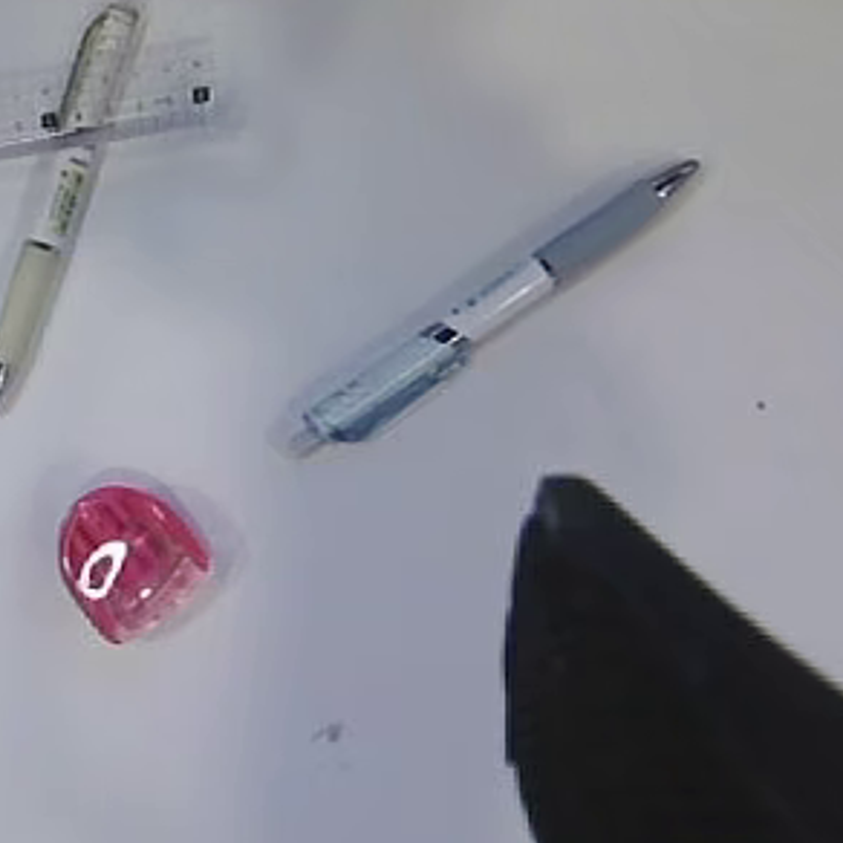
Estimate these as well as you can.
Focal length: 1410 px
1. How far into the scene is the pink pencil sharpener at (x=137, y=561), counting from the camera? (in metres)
0.404 m.
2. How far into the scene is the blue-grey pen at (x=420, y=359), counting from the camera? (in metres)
0.413 m.
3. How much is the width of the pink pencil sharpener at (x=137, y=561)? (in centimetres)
3.9 cm.
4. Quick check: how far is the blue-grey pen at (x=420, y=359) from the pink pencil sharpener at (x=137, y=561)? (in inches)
3.9 in.
